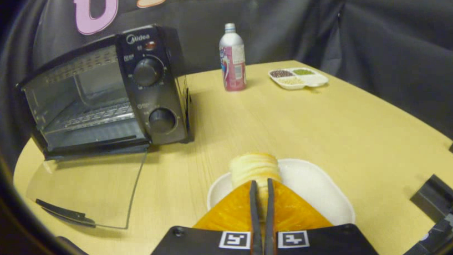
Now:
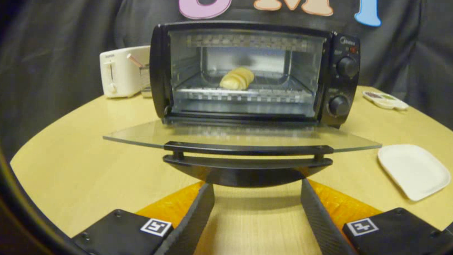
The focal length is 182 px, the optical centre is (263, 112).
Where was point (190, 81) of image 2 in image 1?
[63, 114]
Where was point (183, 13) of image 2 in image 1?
[80, 31]
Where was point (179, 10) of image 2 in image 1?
[77, 29]
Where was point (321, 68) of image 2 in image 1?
[123, 82]
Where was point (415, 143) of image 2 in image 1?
[314, 146]
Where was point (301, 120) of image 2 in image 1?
[137, 143]
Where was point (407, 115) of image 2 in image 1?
[326, 93]
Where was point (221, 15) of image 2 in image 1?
[111, 23]
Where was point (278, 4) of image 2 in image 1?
out of view
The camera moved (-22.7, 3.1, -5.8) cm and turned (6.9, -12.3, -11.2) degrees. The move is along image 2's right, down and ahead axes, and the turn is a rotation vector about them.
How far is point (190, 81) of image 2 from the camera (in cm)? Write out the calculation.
In image 1: (63, 114)
Lens distortion: too large to triangulate
Depth by eye ≈ 34.6 cm
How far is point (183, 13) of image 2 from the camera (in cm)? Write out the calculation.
In image 1: (80, 31)
Lens distortion: too large to triangulate
Depth by eye ≈ 61.8 cm
